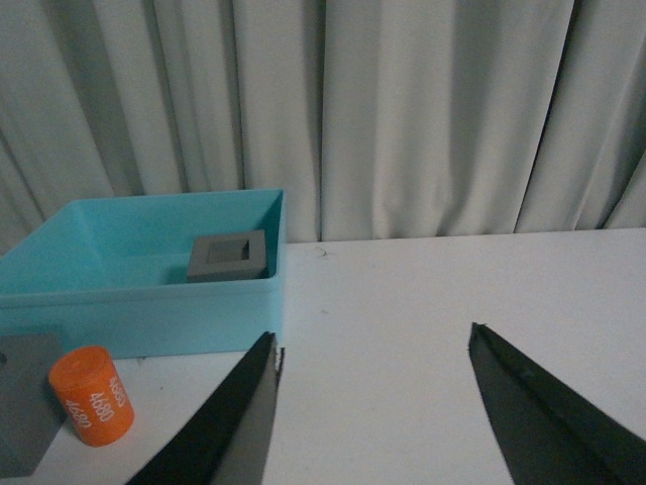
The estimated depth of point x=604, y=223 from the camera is 0.668m.
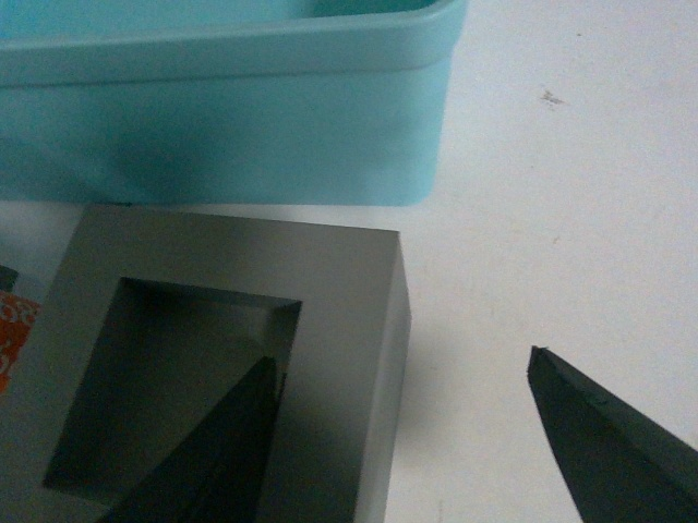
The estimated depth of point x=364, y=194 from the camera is 0.192m.
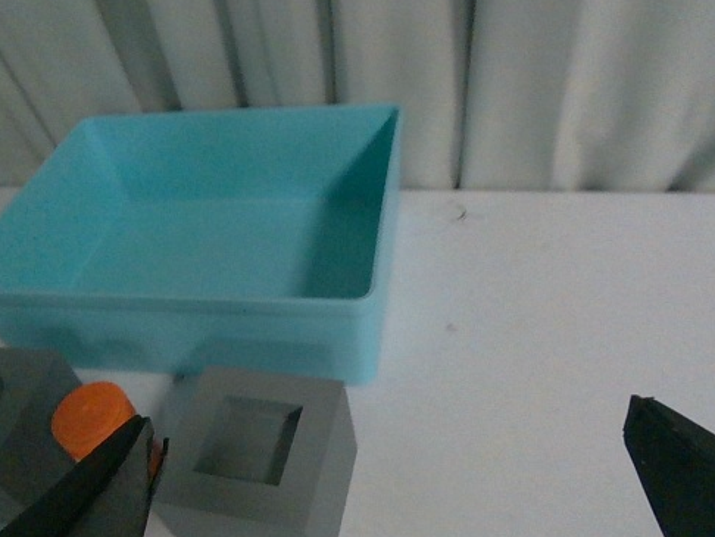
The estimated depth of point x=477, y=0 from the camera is 0.447m.
